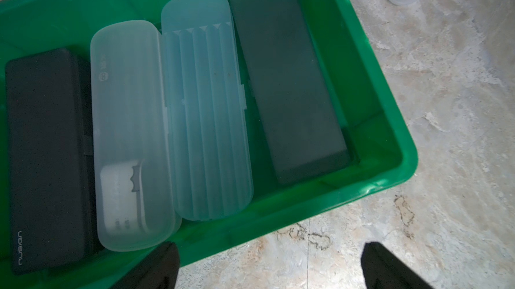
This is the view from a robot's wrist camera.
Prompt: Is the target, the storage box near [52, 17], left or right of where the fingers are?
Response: left

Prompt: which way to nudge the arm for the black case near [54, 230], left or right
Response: left

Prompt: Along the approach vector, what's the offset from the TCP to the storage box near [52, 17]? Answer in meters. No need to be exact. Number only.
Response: 0.15

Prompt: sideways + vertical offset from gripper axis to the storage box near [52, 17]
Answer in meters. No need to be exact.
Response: left by 0.20 and up by 0.10

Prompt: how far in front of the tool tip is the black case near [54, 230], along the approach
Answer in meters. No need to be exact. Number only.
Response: 0.06

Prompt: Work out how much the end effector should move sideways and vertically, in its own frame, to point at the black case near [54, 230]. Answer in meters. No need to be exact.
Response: left by 0.19 and down by 0.06

